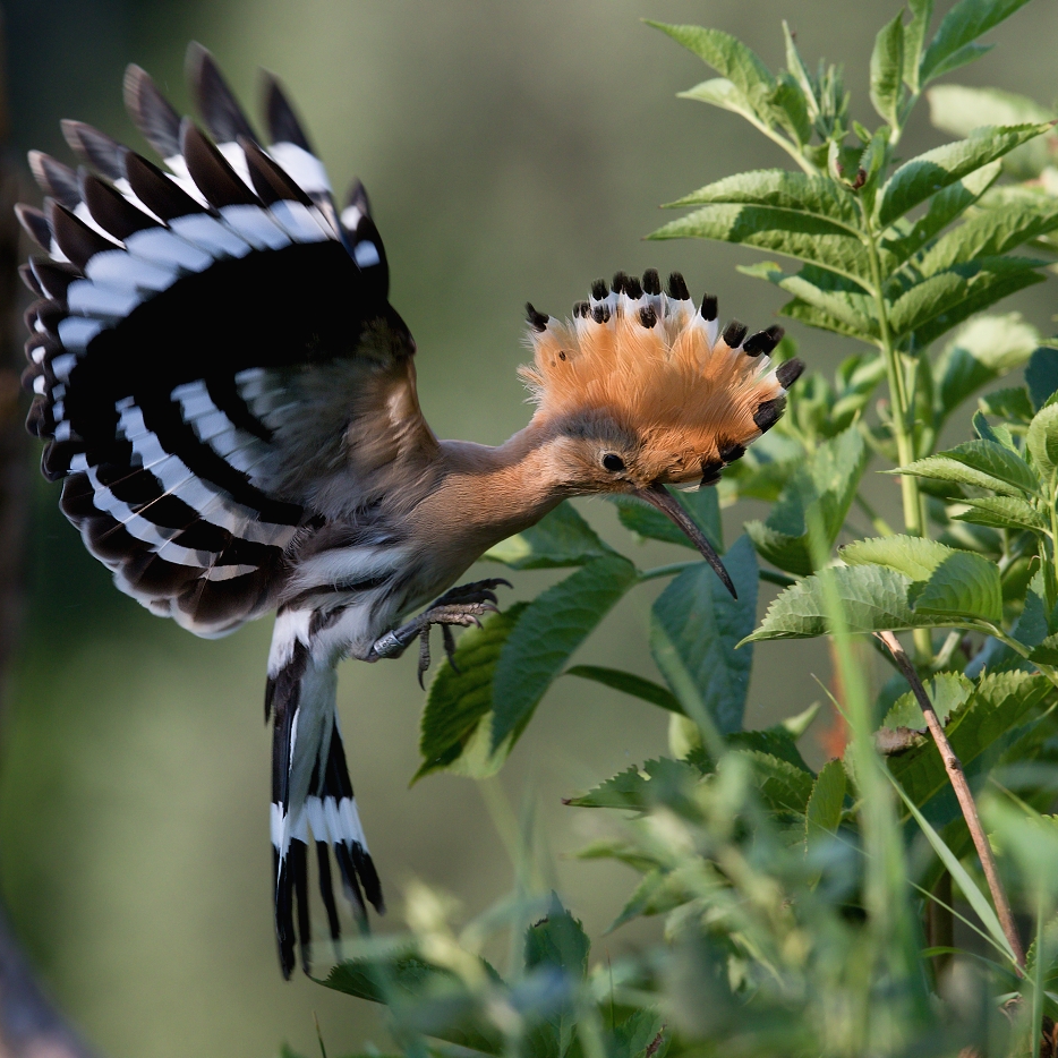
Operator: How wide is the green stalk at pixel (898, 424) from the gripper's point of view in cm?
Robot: 0.6cm.
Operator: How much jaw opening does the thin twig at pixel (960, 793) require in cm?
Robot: 0.4cm.
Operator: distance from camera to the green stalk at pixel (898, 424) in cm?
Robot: 65.7cm.
